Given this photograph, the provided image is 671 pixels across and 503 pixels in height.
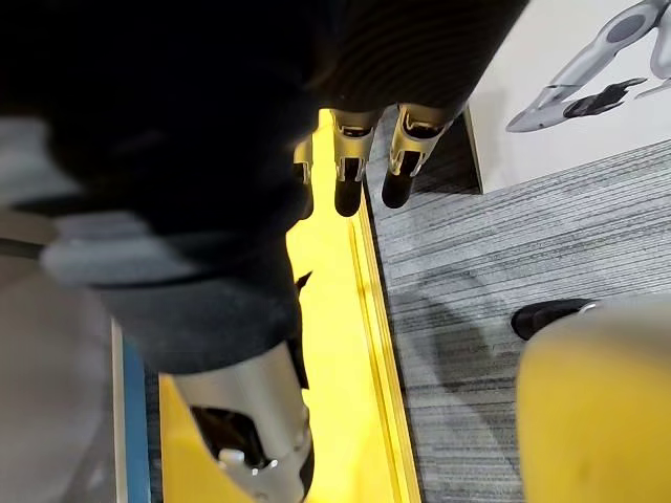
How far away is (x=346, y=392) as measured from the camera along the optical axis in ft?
1.254

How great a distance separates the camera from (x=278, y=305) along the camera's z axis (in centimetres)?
6.4

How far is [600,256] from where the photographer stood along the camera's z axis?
45.5 centimetres

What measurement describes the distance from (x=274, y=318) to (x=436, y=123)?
76 mm

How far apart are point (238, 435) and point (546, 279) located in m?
0.545

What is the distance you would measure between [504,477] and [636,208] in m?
0.435

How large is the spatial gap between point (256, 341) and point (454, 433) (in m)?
0.576

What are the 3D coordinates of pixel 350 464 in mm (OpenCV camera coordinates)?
(30, 236, 372)

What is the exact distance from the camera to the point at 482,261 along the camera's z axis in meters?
0.525

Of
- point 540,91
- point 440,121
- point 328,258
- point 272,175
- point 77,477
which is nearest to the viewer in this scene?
point 272,175

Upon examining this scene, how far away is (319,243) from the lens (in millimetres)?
426

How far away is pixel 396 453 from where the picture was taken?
36.9cm

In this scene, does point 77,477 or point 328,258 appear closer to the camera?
point 328,258

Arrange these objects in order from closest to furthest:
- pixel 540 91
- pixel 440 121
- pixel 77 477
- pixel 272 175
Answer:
1. pixel 272 175
2. pixel 440 121
3. pixel 540 91
4. pixel 77 477

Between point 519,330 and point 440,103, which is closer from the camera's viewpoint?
point 440,103

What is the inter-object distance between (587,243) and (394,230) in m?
0.291

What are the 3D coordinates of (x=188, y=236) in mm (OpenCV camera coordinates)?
(-22, -4, 51)

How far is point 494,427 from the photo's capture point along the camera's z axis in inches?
19.43

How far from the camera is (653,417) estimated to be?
12.6 cm

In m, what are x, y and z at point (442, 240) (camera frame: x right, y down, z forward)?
(0.208, -0.041, 0.559)

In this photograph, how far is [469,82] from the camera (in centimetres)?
6.9

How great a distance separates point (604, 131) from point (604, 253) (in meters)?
0.169

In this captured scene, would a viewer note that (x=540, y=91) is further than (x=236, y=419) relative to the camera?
Yes
